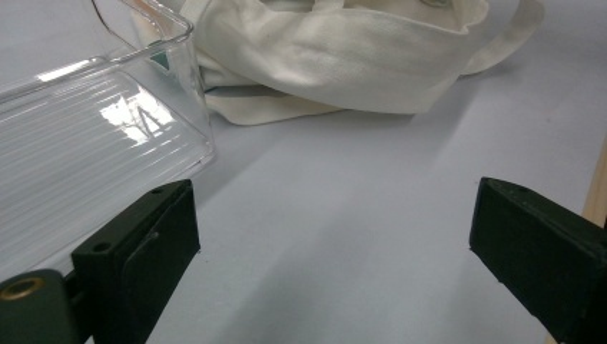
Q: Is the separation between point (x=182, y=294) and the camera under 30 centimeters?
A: yes
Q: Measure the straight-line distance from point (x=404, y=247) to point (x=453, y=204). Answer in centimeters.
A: It comes to 4.5 centimeters.
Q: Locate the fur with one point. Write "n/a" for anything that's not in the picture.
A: n/a
